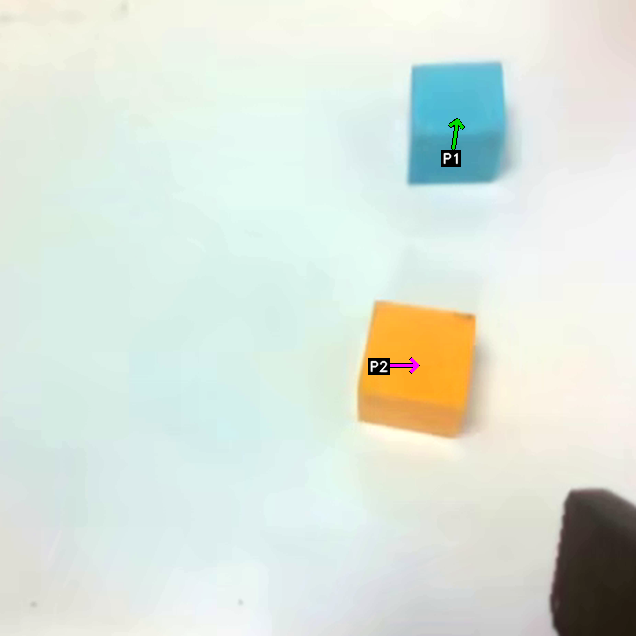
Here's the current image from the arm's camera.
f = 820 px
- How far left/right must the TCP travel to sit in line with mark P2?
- 75 millimeters right
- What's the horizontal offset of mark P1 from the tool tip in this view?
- 103 millimeters right
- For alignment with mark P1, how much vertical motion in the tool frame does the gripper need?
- 21 millimeters up
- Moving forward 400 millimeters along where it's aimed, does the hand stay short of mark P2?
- nope
